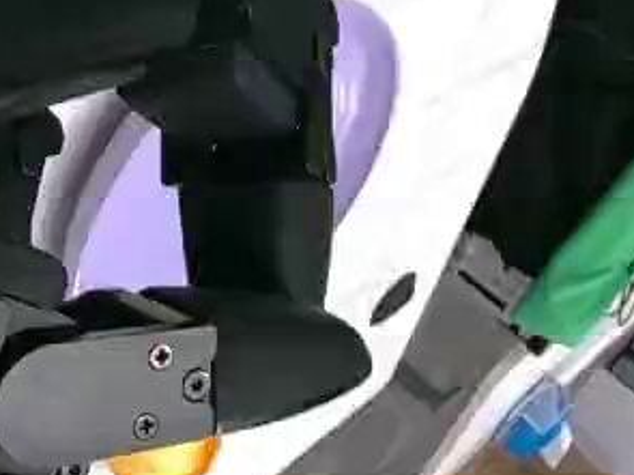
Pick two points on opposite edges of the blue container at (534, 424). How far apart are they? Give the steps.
True span ≈ 12.4 cm
Edge pixels: (509, 451), (563, 390)
Span in pixels = √((563 − 509)² + (451 − 390)²) = 81 px
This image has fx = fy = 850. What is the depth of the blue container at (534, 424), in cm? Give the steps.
Depth = focal length × true span / span in pixels = 850 × 12.4 / 81 = 130.1 cm
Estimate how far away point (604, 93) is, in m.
0.76
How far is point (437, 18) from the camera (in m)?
0.45
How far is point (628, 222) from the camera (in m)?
0.80
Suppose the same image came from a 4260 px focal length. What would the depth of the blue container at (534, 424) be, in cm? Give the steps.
Depth = focal length × true span / span in pixels = 4260 × 12.4 / 81 = 652.1 cm
